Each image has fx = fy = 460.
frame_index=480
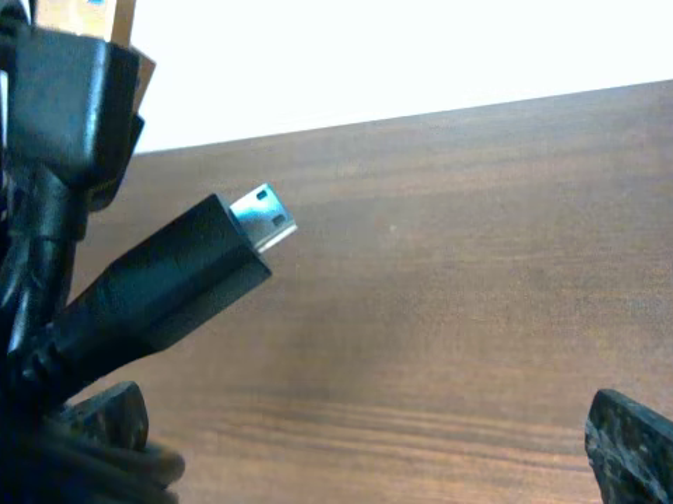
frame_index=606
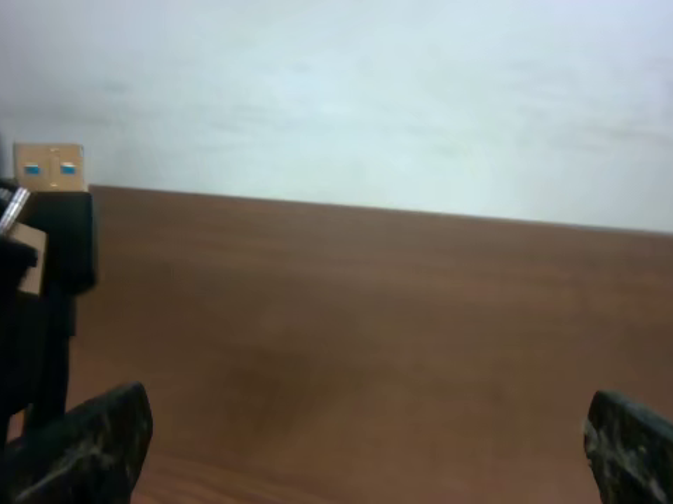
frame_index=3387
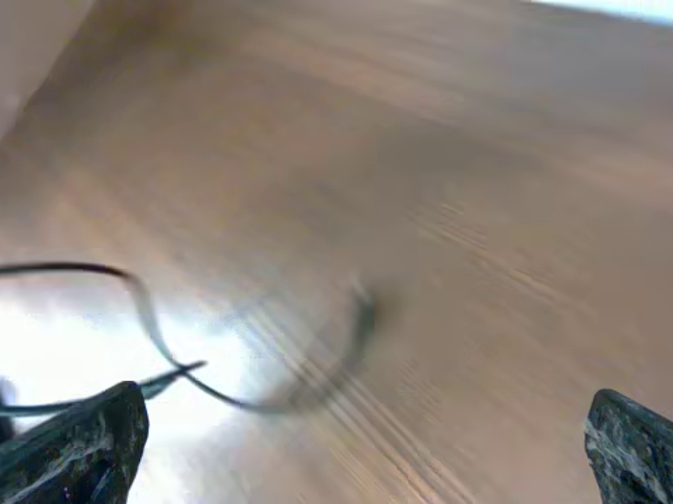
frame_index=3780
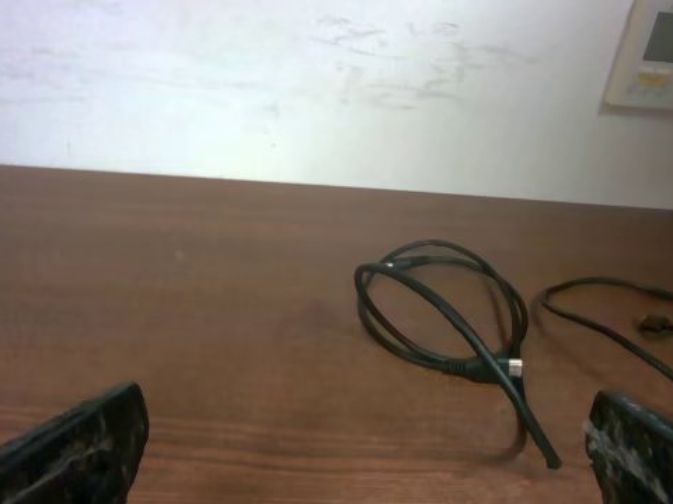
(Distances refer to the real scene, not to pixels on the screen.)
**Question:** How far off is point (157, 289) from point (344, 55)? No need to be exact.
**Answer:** About 0.34 m

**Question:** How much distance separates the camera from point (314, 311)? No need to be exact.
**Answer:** About 0.39 m

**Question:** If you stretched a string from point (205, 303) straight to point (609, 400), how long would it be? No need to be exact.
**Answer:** About 0.35 m

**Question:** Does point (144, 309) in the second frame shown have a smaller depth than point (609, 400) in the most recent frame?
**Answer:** No

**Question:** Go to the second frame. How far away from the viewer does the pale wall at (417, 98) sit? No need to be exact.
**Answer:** About 0.52 m

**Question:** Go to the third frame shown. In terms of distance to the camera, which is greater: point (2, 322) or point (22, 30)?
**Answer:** Point (22, 30)

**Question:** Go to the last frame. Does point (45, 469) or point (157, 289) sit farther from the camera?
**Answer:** Point (157, 289)

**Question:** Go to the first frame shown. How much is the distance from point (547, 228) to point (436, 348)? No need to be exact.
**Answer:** About 0.16 m

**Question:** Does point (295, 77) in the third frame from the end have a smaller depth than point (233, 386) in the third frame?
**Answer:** No

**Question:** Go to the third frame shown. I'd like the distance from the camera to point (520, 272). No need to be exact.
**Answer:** About 0.34 m

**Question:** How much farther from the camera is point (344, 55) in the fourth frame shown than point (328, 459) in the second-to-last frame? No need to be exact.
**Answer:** 0.16 m

